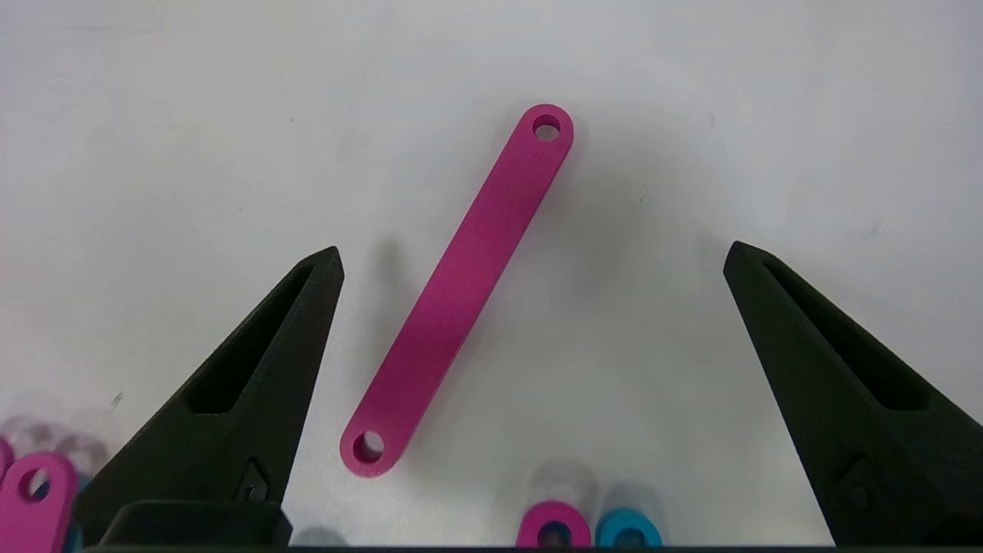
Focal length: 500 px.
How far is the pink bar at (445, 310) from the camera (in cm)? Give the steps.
True size ≈ 12.7 cm
Opposite edges: (356, 473), (557, 107)
Size in the image = √((557 − 356)² + (473 − 107)²) = 418 px
Depth = focal length × true size ÷ size in the image = 500 × 12.7 ÷ 418 = 15.2 cm
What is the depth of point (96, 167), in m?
0.172
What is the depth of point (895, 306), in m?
0.154
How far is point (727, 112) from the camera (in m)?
0.167
